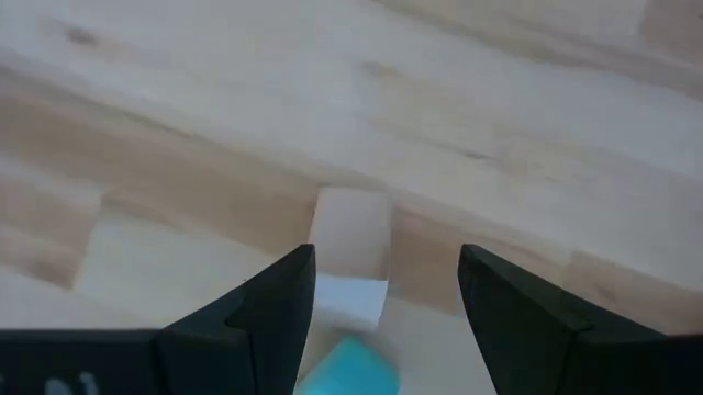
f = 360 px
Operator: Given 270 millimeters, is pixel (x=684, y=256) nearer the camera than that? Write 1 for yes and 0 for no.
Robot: 1
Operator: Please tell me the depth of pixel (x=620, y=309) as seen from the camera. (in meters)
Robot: 0.147
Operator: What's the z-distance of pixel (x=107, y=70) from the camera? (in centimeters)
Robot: 14.6
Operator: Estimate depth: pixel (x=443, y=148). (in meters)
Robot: 0.145
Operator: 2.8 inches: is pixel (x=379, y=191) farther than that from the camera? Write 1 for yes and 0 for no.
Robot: 1
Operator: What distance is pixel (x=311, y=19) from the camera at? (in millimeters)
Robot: 143
